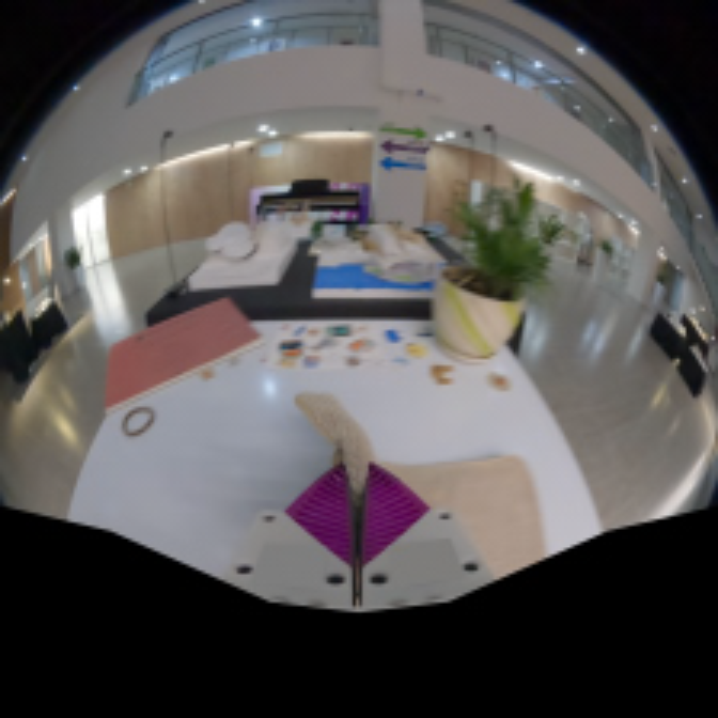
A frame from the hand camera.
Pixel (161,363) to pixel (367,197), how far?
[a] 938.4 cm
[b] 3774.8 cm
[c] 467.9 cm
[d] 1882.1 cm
[c]
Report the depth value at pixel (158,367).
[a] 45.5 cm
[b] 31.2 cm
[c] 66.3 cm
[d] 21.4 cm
[a]
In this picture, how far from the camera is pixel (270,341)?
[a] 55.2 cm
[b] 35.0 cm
[a]
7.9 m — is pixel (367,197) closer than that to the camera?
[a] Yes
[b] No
[a]
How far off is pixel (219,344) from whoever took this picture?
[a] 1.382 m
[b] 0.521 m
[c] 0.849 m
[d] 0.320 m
[b]
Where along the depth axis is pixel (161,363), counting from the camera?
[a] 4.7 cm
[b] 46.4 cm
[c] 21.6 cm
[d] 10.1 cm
[b]
